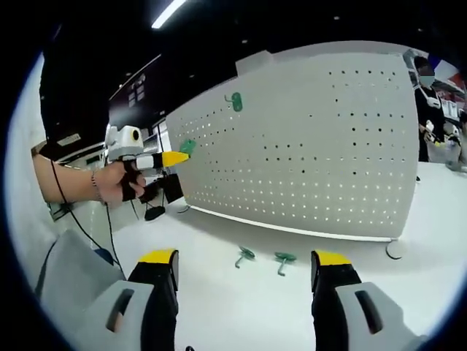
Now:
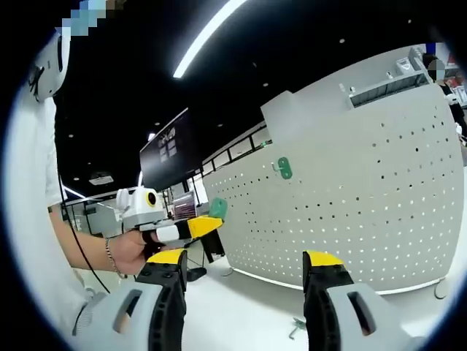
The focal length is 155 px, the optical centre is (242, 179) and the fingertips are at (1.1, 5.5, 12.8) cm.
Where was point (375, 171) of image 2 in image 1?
[331, 108]
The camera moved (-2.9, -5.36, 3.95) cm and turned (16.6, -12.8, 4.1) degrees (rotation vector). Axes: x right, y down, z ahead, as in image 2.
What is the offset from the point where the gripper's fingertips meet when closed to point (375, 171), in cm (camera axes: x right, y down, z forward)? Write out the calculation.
In image 1: (331, 108)
Lens distortion: too large to triangulate
Estimated depth ~ 17.7 cm
Right of the camera ~ 21.0 cm
Down from the camera ~ -1.3 cm
From the fingertips = (right, down, depth) - fingertips = (21.0, -1.3, 17.7) - (1.1, 5.5, 12.8) = (19.9, -6.8, 4.9) cm
Is that point where the fingertips would close? no
